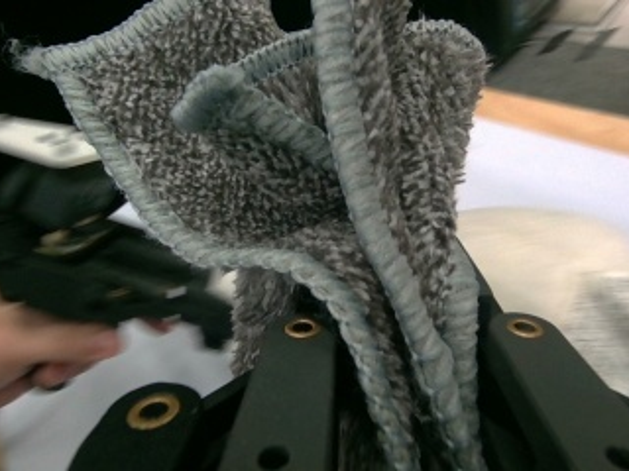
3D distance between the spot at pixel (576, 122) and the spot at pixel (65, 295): 42cm
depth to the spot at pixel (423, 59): 8cm
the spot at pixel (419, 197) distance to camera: 8cm
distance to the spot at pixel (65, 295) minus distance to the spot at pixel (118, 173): 12cm
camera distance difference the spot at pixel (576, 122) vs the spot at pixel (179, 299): 17cm
